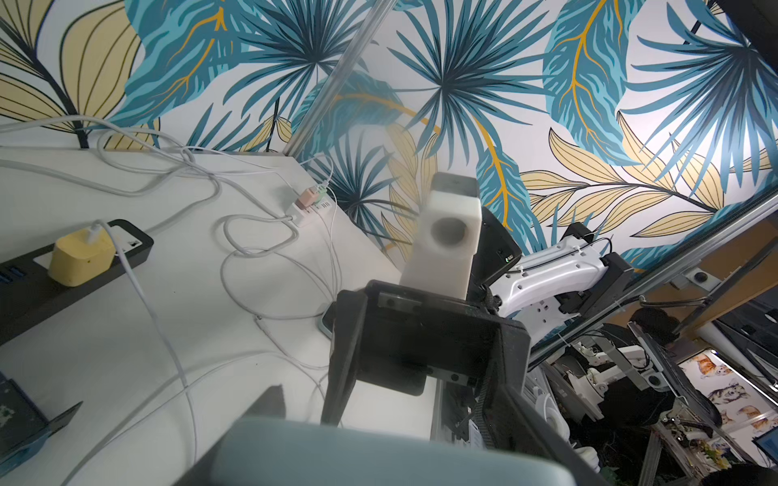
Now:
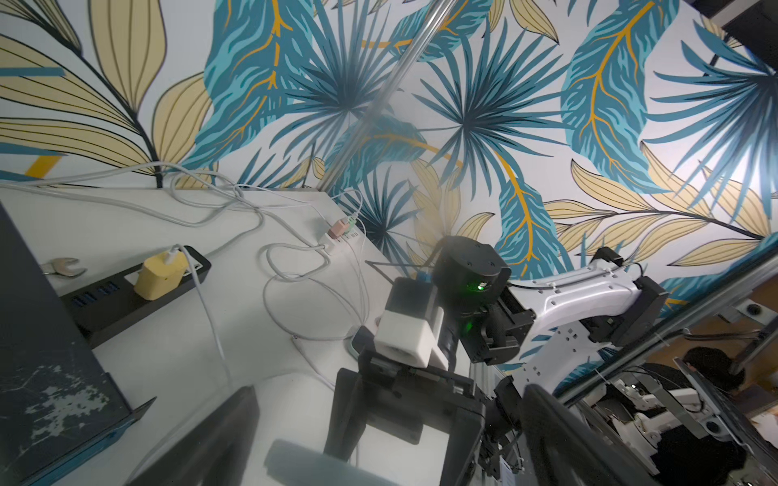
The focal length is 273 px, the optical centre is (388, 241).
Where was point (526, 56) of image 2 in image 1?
[511, 11]
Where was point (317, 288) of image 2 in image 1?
[284, 263]
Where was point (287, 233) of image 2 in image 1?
[248, 203]
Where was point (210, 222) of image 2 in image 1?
[152, 191]
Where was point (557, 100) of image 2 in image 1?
[539, 63]
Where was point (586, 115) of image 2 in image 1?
[567, 81]
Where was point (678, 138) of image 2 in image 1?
[653, 109]
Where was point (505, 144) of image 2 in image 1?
[484, 109]
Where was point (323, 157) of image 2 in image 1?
[288, 117]
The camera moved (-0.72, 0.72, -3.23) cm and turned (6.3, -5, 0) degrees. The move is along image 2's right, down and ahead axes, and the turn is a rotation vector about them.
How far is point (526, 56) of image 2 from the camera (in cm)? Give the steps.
Same point in image 1: (511, 11)
Lens distortion: small, but non-square pixels can throw off triangulation
Depth ~ 74.0 cm
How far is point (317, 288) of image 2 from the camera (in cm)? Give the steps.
Same point in image 1: (284, 263)
Lens distortion: small
With the camera's turn undone = (284, 263) rotated by (-6.3, 5, 0) degrees = (309, 293)
Parallax in x = 309 - 317 = -8 px, too small to triangulate
Depth ~ 58.2 cm
